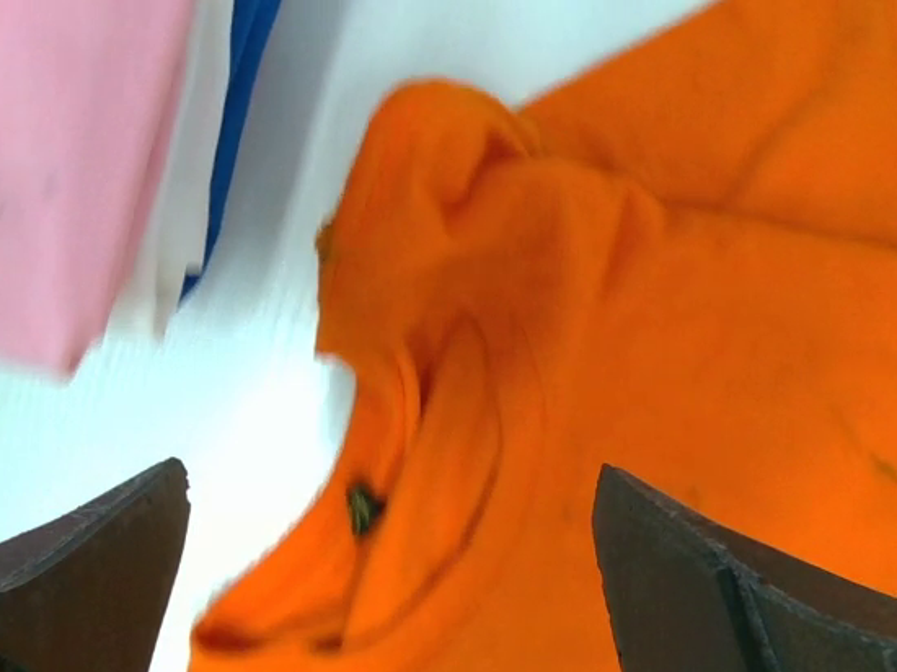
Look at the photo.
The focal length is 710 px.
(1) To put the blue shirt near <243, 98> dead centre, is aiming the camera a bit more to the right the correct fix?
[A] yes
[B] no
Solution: [B]
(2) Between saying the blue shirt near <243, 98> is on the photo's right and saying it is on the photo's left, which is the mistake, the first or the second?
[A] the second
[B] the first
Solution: [B]
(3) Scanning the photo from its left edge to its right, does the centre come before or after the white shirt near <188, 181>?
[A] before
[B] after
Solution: [B]
